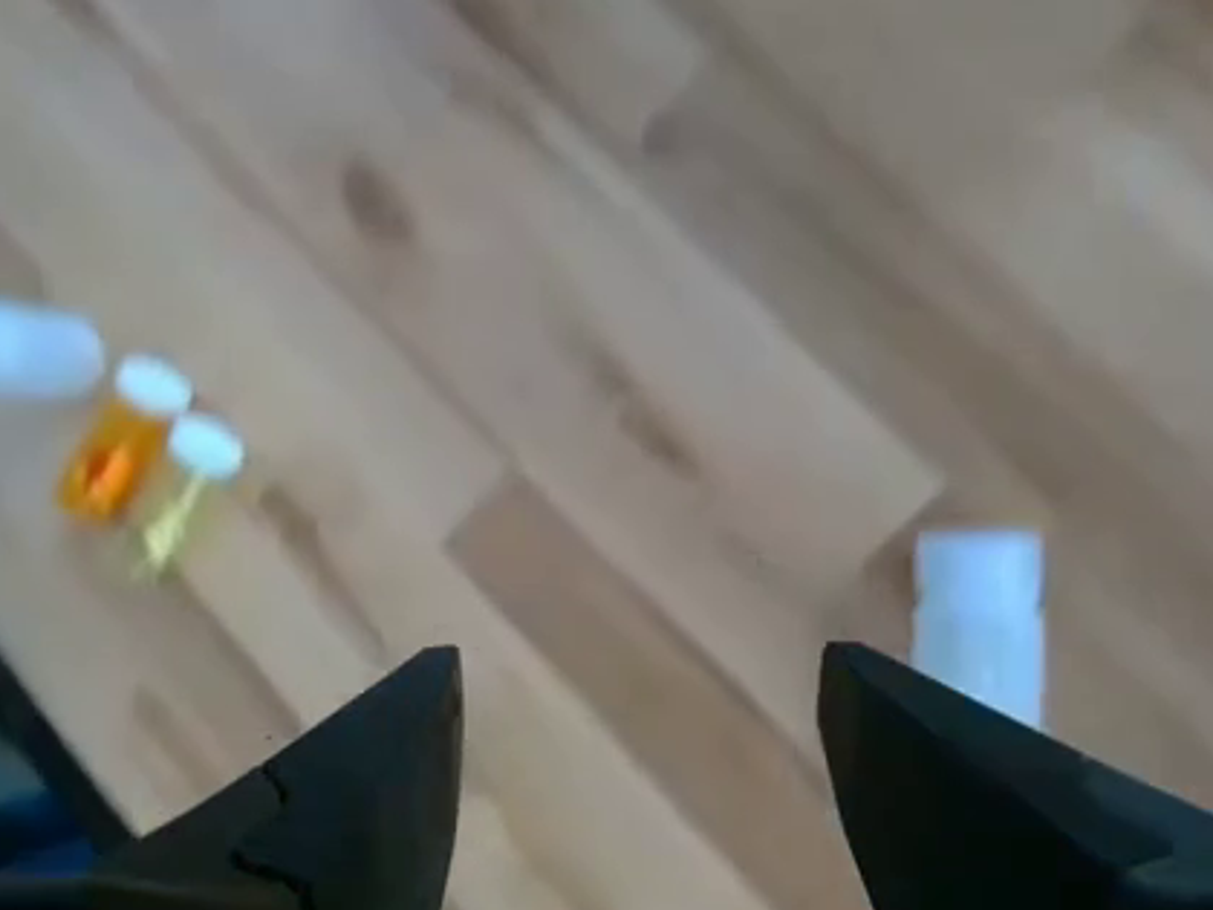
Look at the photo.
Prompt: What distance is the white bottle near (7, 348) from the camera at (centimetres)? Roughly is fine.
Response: Approx. 33 centimetres

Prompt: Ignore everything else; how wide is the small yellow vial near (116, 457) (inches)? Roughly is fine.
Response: Approx. 1 inch

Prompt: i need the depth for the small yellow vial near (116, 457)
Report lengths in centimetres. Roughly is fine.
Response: Approx. 36 centimetres

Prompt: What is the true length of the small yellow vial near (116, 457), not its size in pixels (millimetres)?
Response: Approx. 71 millimetres

